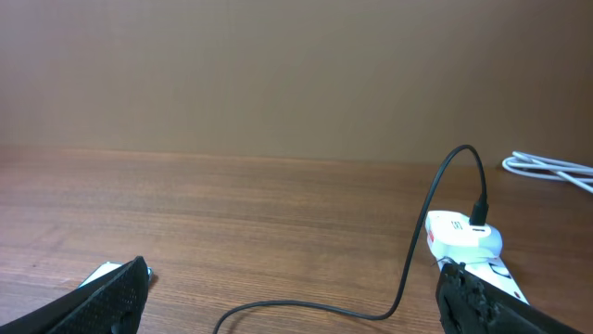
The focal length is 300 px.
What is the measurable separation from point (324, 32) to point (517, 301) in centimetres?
54.3

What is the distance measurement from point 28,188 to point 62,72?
0.266 m

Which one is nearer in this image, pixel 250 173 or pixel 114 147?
pixel 250 173

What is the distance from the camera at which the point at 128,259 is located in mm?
376

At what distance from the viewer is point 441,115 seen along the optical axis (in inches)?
22.58

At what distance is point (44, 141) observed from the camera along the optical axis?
734mm

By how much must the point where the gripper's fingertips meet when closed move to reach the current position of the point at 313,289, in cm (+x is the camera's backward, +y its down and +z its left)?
(-23.4, 9.9, -2.2)

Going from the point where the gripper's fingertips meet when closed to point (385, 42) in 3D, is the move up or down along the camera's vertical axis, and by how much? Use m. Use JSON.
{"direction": "up", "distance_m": 0.256}

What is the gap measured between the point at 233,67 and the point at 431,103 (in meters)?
0.386

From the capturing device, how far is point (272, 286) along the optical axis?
33.4cm

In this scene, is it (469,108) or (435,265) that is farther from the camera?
(469,108)

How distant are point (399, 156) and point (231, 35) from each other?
0.409 meters

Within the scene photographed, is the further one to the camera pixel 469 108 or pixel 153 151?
pixel 153 151

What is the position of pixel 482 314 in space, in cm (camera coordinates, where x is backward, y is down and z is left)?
(-7.3, 3.6, -4.7)

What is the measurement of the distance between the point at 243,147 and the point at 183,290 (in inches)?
14.86

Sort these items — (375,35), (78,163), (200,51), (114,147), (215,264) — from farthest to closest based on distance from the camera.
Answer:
1. (114,147)
2. (78,163)
3. (200,51)
4. (375,35)
5. (215,264)

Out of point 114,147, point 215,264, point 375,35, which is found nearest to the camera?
point 215,264

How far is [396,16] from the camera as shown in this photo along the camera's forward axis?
513 millimetres

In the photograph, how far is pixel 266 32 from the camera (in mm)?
554

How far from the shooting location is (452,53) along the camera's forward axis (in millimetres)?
525

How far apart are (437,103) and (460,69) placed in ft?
0.226

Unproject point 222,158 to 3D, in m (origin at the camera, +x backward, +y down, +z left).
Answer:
(-0.658, -0.018, 0.154)

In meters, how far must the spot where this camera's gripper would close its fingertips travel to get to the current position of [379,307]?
0.254

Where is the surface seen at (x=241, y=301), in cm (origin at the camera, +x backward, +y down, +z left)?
(-31.5, 14.2, 5.5)

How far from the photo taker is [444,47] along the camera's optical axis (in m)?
0.523

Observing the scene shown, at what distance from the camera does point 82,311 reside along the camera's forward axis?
0.066 meters

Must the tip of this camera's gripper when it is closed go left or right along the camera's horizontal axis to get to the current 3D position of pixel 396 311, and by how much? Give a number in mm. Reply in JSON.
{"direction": "right", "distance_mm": 104}
